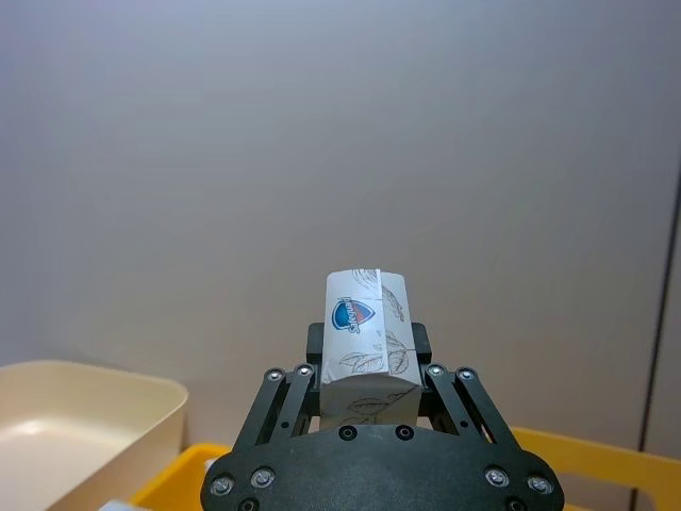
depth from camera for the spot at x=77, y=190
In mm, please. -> 515 millimetres
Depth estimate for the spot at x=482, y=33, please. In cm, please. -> 37 centimetres
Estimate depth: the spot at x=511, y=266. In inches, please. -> 15 inches
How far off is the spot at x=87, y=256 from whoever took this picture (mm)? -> 520 millimetres
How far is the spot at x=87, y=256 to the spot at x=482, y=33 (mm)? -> 510 millimetres
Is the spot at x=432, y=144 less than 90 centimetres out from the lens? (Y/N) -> Y
